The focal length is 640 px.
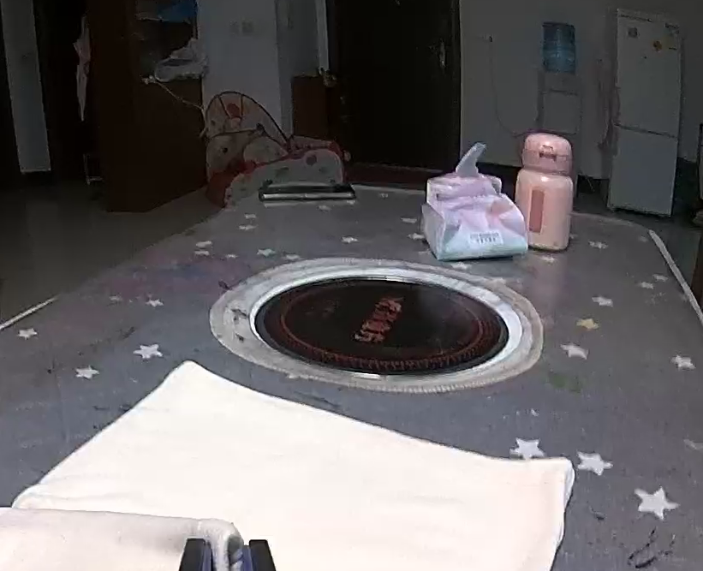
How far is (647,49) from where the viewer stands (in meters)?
3.886

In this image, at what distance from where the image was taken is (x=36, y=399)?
433mm

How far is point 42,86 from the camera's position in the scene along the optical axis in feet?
14.364

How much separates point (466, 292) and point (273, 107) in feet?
12.655

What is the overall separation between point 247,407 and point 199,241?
46.2 cm

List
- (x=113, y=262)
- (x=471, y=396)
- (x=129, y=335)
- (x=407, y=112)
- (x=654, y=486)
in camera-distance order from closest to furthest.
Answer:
(x=654, y=486), (x=471, y=396), (x=129, y=335), (x=113, y=262), (x=407, y=112)

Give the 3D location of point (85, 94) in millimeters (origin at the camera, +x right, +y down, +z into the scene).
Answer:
(-1678, -1325, 3825)

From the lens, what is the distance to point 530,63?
4.546 metres

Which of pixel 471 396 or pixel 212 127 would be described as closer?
pixel 471 396

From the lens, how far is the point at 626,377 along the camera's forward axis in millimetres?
508

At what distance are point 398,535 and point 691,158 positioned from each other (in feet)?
15.820

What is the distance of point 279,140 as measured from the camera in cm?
419.7

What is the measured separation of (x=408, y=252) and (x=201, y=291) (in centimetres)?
27.3

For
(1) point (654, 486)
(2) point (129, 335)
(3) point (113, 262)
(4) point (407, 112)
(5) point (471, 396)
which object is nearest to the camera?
(1) point (654, 486)

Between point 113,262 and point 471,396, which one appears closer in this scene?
point 471,396

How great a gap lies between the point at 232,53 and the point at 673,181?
125.51 inches

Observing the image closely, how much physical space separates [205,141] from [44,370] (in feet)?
13.337

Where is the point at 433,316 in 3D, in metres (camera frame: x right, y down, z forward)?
(0.080, 0.028, 0.617)

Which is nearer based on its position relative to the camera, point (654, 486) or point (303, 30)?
point (654, 486)

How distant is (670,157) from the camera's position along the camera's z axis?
406.1 centimetres

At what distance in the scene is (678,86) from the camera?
3.902 m

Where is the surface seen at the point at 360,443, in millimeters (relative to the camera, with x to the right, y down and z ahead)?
(6, 98, 390)

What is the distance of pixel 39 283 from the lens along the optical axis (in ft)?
8.739
